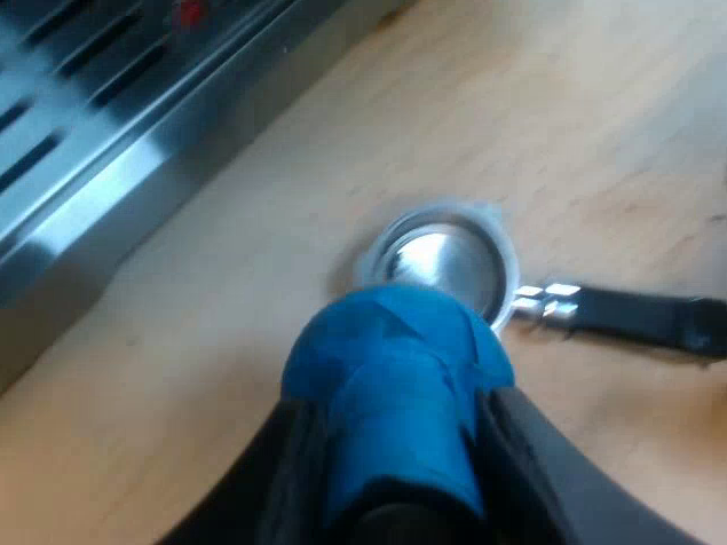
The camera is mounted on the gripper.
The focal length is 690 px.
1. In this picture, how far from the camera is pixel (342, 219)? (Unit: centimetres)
about 30.7 centimeters
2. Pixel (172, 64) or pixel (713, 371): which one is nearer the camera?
pixel (172, 64)
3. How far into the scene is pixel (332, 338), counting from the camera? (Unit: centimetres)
about 12.9 centimeters
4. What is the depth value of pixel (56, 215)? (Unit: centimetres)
about 24.1 centimeters
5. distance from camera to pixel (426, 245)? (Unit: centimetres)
about 29.4 centimeters
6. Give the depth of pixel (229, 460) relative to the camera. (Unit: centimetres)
about 27.4 centimeters
